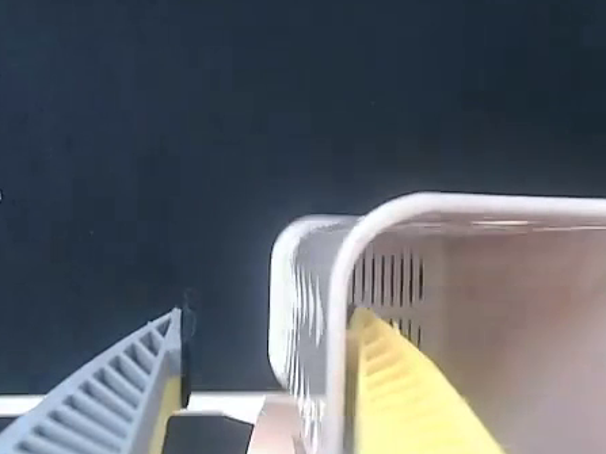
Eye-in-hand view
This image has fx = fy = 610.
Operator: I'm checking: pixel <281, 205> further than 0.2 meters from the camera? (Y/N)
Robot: Y.
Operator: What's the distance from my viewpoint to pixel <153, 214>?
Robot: 0.275 meters.
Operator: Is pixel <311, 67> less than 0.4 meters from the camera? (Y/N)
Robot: Y.
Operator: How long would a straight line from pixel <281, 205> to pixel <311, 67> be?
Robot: 0.068 meters.
